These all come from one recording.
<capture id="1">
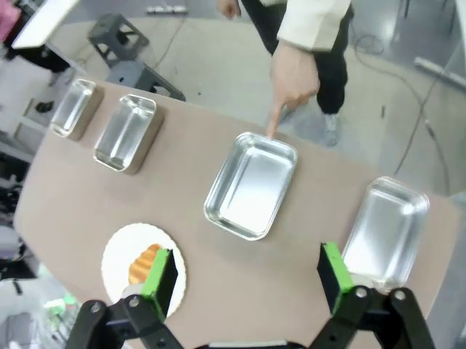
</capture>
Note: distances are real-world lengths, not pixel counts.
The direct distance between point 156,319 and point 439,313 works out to 1.688 m.
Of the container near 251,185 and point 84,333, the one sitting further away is the container near 251,185.
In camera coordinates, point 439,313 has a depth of 1.020 m.
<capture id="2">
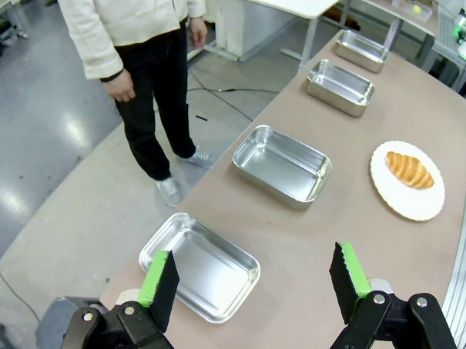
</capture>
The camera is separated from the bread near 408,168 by 0.570 m.
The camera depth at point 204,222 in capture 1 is 0.534 m.
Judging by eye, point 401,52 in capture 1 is 1.412 m from the camera.
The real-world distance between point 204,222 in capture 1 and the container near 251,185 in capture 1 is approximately 0.123 m.
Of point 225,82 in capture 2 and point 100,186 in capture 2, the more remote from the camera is point 225,82 in capture 2.
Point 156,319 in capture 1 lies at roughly 0.091 m from the camera.
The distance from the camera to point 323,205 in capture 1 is 0.483 m.
